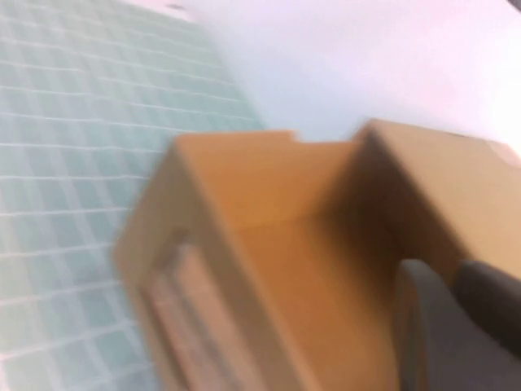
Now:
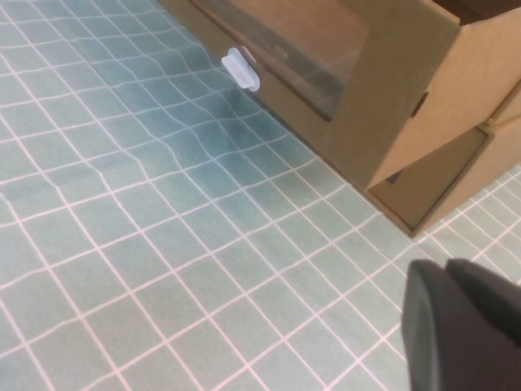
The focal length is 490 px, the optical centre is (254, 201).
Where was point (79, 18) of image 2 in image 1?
[29, 182]
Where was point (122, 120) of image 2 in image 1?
[33, 361]
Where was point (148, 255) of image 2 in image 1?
out of view
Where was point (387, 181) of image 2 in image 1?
out of view
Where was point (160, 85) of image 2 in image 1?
[98, 300]
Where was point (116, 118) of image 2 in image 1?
[27, 356]
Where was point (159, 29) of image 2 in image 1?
[119, 207]
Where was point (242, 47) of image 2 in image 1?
out of view
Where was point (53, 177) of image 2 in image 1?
out of view
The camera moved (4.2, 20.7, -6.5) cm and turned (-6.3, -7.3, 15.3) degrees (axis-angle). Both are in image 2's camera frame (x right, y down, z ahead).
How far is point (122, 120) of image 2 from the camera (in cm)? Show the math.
Match in image 1: (33, 361)
Lens distortion: small
Without the rotation = (33, 361) rotated by (6.3, 7.3, -15.3) degrees = (148, 339)
Shift in y = 339 − 120 = 219 px
Pixels from centre = 339 − 201 = 138 px
Depth = (focal length × move down − pixels from centre × move ahead) ÷ shift = (490 × 20.7 − 138 × (-6.5)) ÷ 219 = (10143 − (-897)) ÷ 219 = 11040 ÷ 219 = 50.4 cm
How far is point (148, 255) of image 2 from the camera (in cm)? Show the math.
Match in image 1: out of view, so can't triangulate
Estimated depth ≈ 40.2 cm
